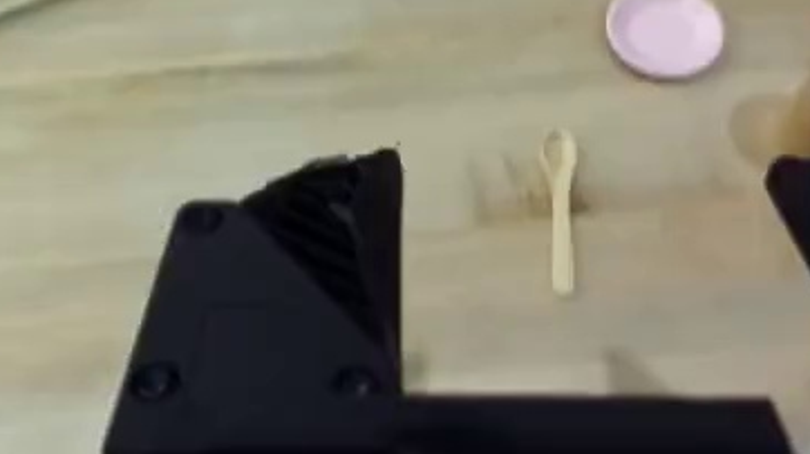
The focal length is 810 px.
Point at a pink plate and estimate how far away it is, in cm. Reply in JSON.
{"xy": [665, 21], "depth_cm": 56.9}
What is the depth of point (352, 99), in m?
0.556
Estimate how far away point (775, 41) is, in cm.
56.3
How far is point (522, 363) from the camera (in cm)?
47.1
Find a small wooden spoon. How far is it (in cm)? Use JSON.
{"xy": [560, 150], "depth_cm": 53.1}
